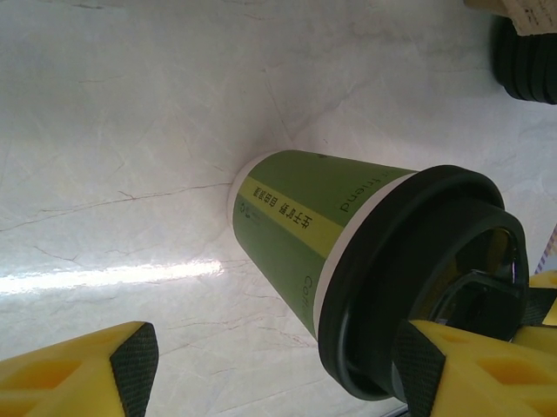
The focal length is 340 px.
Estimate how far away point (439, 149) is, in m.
0.28
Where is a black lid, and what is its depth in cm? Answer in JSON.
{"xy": [392, 277], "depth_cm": 10.0}
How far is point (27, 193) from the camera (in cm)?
14.0
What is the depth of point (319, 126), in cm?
20.7
